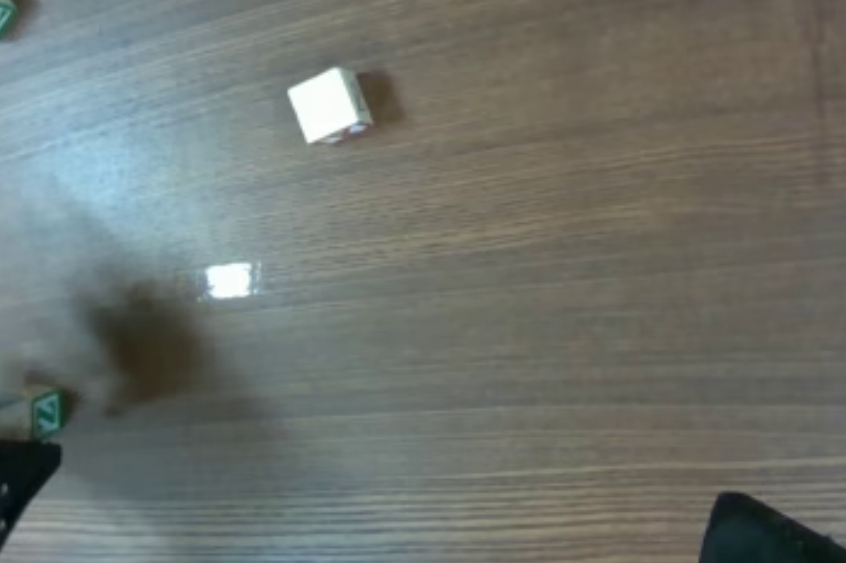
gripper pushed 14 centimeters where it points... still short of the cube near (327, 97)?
yes

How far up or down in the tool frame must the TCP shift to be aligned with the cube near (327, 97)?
down 2.9 centimeters

